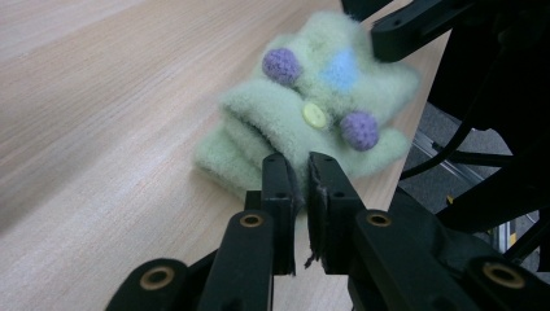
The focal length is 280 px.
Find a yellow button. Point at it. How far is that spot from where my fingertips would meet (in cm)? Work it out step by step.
Where the fingertips would meet: pixel (299, 174), depth ≈ 11.4 cm
Yellow button: pixel (315, 119), depth ≈ 11.0 cm
Ahead = object depth - fingertip depth = 11.0 - 11.4 = -0.4 cm
Right of the fingertips ≈ 0.6 cm
Down from the fingertips ≈ -2.1 cm
Distance = √(ahead² + right² + down²) = √((-0.4)² + 0.6² + (-2.1)²) = 2.2 cm
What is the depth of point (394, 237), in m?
0.053
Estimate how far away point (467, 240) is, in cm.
27.8
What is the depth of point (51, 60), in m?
0.131
